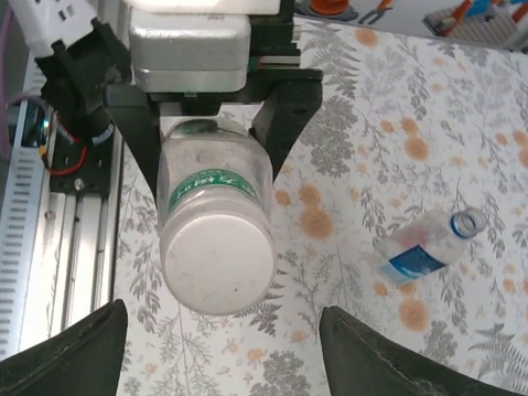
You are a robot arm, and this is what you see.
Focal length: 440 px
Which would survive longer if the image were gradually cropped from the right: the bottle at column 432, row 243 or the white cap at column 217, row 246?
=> the white cap
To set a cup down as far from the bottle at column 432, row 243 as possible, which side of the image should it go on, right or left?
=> left
